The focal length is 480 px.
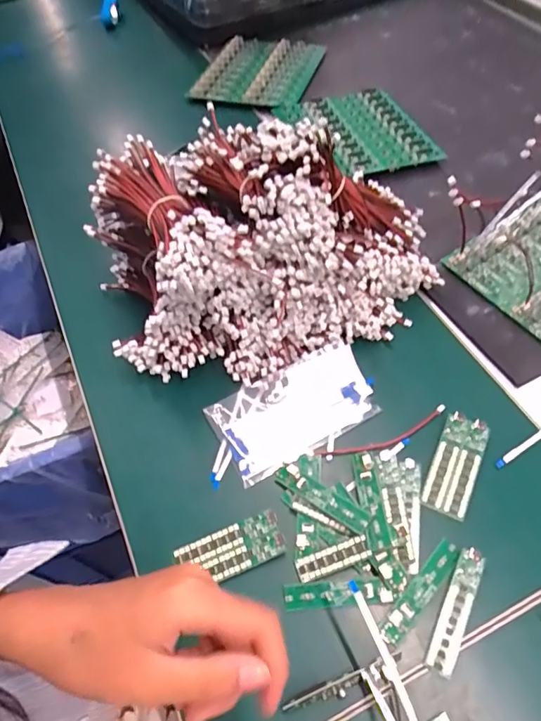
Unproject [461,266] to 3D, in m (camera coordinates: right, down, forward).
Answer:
(0.197, -0.097, 0.498)

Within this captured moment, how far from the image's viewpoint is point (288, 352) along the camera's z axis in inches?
17.91

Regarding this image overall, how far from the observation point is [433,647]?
327 mm

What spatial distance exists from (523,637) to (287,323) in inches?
11.26

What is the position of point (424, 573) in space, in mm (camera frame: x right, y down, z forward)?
(113, 156, 352)

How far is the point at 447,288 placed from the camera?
19.45 inches

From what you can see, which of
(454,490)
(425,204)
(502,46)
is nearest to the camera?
(454,490)

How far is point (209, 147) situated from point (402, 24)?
0.575m

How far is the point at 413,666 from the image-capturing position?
0.323 metres

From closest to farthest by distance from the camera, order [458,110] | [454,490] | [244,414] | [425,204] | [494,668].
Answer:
1. [494,668]
2. [454,490]
3. [244,414]
4. [425,204]
5. [458,110]

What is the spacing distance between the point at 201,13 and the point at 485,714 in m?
0.891

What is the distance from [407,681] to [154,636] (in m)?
0.192

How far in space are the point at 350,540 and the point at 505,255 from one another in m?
0.338

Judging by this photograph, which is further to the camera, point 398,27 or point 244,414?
point 398,27

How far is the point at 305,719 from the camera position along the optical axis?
0.313 metres

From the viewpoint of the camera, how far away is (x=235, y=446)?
41.7cm

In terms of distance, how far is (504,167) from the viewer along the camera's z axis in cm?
58.6

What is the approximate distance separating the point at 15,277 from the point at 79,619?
65.9 cm

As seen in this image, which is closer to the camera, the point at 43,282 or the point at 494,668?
the point at 494,668

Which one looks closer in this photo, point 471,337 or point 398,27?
point 471,337

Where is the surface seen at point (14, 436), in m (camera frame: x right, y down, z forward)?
(-0.400, 0.118, 0.755)

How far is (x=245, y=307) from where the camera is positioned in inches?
16.57

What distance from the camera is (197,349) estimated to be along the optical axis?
441mm
